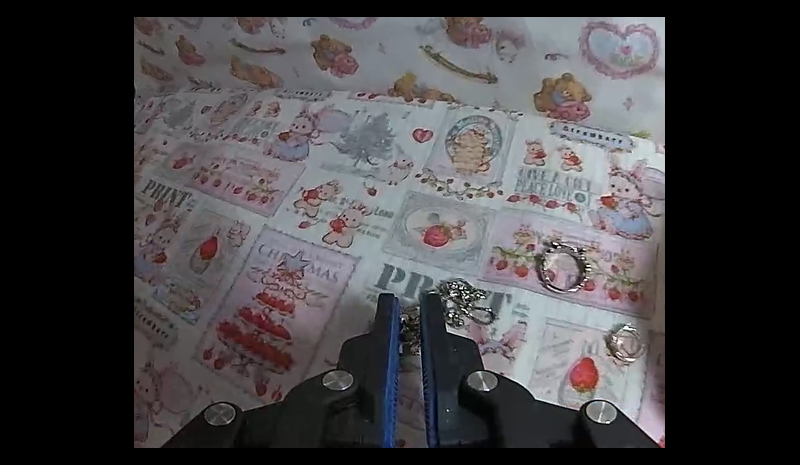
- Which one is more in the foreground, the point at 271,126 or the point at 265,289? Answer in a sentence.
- The point at 265,289 is closer to the camera.
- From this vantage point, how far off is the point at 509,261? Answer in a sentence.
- The depth is 14.7 cm.
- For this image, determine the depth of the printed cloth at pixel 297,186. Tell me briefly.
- 18.9 cm from the camera.
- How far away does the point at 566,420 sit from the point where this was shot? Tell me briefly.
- About 7.0 cm.
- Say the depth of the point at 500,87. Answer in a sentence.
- I'd say 18.1 cm.
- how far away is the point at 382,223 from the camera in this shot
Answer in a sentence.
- It's roughly 16.9 cm from the lens.
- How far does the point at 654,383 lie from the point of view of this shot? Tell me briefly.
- 10.8 cm, roughly.
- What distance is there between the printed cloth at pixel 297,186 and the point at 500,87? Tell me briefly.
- About 11.5 cm, straight-line.
